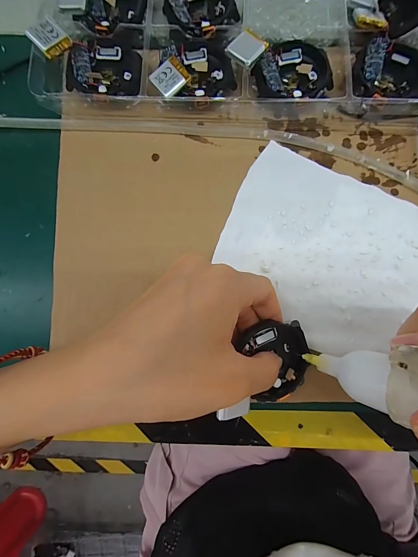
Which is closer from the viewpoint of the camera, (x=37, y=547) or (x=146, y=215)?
(x=146, y=215)

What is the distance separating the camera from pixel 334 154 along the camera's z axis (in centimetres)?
19.7

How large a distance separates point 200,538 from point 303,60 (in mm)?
420

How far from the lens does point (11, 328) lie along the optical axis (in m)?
0.19

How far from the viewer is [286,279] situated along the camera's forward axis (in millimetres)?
184

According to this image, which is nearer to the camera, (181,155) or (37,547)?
(181,155)

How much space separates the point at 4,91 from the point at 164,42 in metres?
0.13

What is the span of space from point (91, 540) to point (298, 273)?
108.9 centimetres

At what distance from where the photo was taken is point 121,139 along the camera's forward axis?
0.658 feet

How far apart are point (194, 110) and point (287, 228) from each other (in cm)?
11.4

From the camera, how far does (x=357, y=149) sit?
197mm

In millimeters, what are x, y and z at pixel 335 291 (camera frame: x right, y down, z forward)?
(86, 9, 182)

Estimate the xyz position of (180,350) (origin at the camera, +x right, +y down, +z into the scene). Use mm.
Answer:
(-12, 30, 112)

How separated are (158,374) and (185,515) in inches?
9.62

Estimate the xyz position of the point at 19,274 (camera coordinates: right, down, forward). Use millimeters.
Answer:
(-137, -3, 193)

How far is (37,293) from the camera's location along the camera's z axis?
0.19m

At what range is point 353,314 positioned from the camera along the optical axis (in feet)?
0.59

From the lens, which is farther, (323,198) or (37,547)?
(37,547)

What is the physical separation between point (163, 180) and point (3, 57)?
16.6cm

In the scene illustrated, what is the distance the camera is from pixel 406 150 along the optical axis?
0.648 feet

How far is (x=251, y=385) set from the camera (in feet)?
0.40
